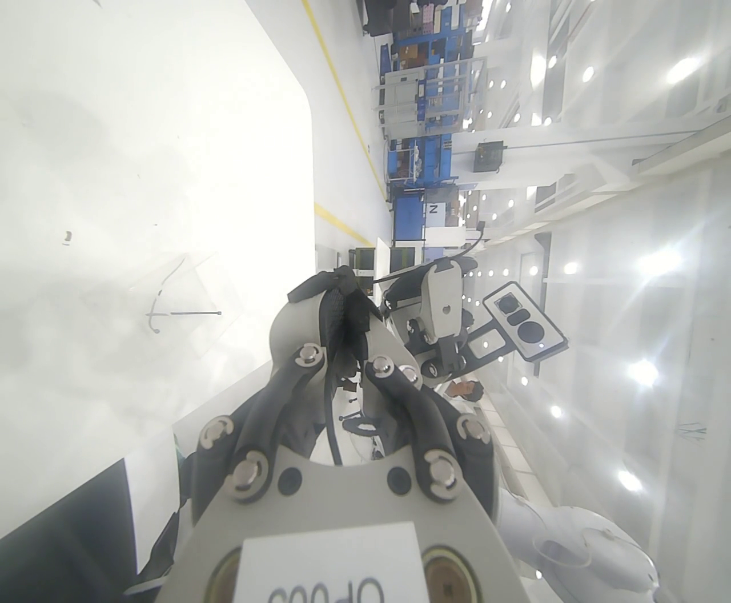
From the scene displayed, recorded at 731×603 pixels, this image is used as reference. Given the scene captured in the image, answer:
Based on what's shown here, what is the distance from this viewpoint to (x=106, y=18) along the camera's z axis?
226mm

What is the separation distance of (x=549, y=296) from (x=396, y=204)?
3844 millimetres

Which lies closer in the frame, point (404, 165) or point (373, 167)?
point (373, 167)

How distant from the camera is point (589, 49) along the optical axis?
4021 millimetres

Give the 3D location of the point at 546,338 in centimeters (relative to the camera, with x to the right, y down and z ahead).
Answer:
(15.3, 3.0, 20.0)

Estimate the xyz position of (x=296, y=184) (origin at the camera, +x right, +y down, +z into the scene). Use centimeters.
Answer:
(-12.6, -26.1, 57.6)

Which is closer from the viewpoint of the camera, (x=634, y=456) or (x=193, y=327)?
(x=193, y=327)

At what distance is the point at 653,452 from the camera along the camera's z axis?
3.366 metres

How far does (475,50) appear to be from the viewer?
15.910 ft

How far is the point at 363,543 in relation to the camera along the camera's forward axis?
0.160 ft

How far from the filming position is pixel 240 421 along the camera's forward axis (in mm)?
78

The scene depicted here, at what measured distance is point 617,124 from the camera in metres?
3.766

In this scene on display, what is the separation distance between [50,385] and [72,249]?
11.0cm

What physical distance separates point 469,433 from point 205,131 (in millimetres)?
430

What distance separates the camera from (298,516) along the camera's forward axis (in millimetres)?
54

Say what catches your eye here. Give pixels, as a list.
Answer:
- zip tie (400, 274)

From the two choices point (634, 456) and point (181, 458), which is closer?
point (181, 458)

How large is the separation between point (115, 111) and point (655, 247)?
5.683 metres
